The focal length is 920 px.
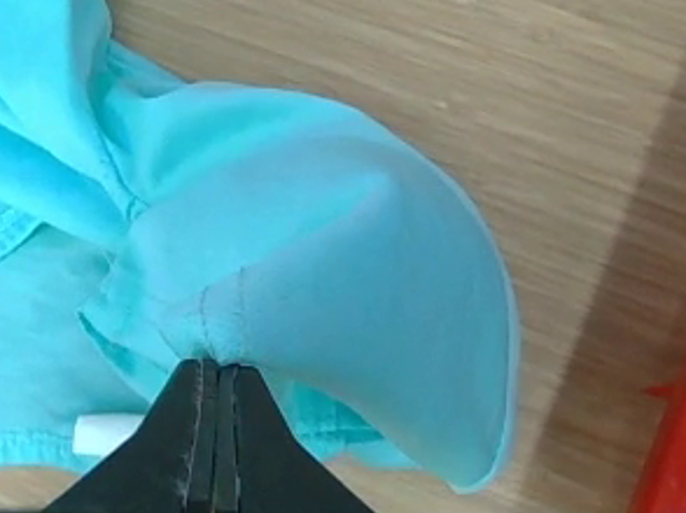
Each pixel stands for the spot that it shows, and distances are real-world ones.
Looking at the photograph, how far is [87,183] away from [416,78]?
0.128m

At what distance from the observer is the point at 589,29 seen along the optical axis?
1.144 ft

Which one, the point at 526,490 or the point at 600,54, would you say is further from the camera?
the point at 600,54

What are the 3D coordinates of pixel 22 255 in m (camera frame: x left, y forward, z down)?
(0.122, 0.337, -0.001)

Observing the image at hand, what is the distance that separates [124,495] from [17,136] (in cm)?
26.3

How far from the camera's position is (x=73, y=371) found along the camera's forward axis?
32.8cm

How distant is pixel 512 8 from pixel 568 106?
0.140ft

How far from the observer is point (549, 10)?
0.350 metres

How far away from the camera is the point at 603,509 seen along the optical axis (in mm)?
321

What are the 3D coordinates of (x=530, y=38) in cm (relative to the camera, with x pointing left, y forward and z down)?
(-6.8, 34.9, -8.0)

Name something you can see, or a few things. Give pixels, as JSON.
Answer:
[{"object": "cloth", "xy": [278, 215]}]

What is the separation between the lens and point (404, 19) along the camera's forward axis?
351mm

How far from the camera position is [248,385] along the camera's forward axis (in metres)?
0.129

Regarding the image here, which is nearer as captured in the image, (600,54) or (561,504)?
(561,504)

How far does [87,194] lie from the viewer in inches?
12.43

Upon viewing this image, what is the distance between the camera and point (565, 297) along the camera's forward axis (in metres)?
0.333
